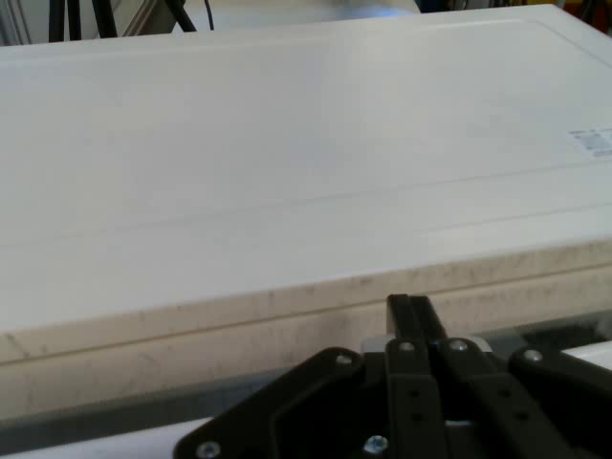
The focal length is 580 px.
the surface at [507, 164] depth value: 29cm
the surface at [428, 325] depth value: 16cm
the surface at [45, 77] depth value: 40cm
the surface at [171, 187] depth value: 28cm
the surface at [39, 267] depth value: 23cm
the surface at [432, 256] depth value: 24cm
